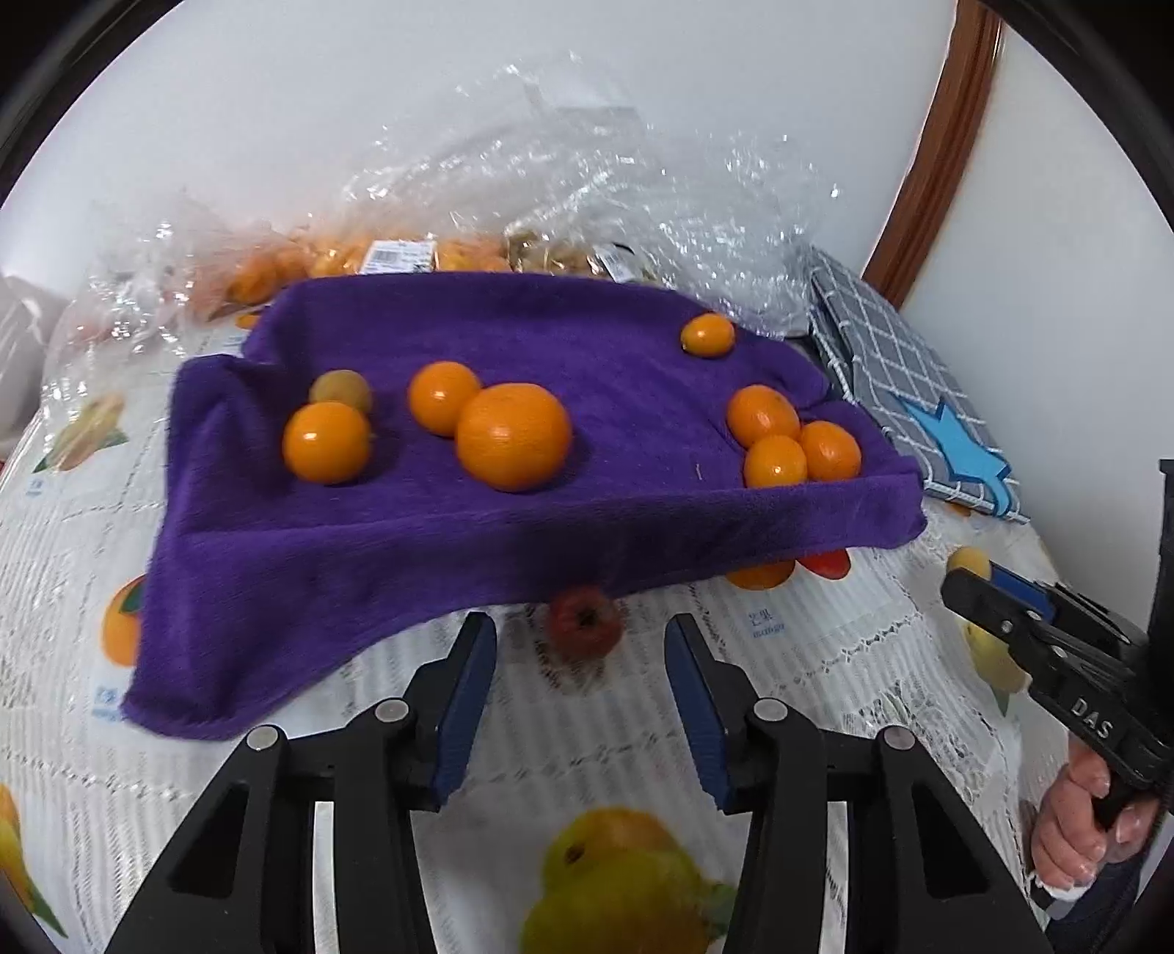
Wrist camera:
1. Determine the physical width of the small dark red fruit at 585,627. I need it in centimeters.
About 2.2 centimeters.
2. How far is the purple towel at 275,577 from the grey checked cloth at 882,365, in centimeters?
About 47.0 centimeters.
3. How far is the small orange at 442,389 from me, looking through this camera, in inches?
About 6.8 inches.
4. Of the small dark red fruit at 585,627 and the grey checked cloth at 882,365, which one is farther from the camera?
The grey checked cloth.
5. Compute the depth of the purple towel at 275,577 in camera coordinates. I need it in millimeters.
About 98 millimeters.
